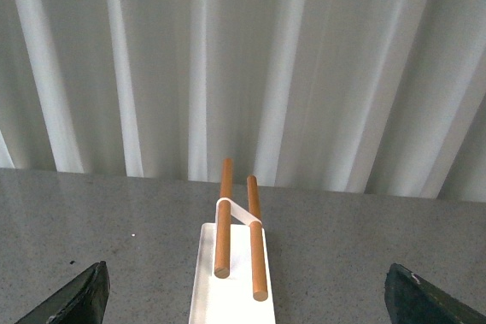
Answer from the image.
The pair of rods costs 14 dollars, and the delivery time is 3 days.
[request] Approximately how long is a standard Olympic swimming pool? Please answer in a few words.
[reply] 50 metres long
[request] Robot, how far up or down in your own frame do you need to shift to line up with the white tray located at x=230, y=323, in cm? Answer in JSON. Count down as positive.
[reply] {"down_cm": 26.6}
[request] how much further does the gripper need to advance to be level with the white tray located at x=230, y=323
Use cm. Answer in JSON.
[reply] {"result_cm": 21.3}
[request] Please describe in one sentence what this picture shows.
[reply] Two brown rods joined by a pale band are positioned at a flat white object on a dark grey surface, with a light grey curtain behind and dark gripper fingers at the lower corners.
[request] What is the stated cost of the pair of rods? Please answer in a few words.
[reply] 14 dollars
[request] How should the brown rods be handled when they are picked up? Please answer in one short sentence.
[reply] Grip the rods gently around their sides and keep the pale band in place.
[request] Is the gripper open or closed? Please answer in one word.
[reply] Open
